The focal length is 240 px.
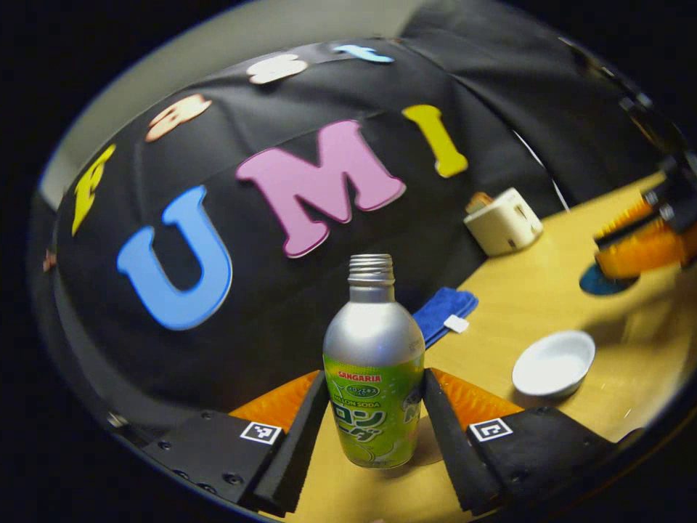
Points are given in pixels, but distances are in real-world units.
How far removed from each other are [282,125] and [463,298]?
72.4cm

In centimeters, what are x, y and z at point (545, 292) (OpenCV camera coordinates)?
(33.3, 6.0, 28.8)

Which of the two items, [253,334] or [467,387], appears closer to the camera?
[467,387]

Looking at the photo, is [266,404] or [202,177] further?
[202,177]

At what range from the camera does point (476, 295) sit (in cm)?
51.1

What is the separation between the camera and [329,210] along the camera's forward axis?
0.549 m

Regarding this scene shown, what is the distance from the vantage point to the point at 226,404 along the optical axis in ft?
1.509

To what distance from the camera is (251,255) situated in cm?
50.6

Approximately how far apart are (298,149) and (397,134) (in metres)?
0.312

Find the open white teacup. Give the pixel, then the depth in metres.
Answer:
(553, 363), 0.114 metres

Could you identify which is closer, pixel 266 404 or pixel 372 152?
pixel 266 404

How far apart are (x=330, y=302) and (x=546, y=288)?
1.507 feet

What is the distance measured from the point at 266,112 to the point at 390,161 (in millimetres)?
428

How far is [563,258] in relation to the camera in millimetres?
332

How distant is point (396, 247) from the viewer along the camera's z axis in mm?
598

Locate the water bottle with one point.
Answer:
(372, 378)

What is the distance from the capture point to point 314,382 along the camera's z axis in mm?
117

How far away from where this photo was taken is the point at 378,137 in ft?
1.979

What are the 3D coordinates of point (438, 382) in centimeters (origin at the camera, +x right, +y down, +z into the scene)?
(4.8, 7.7, 10.6)
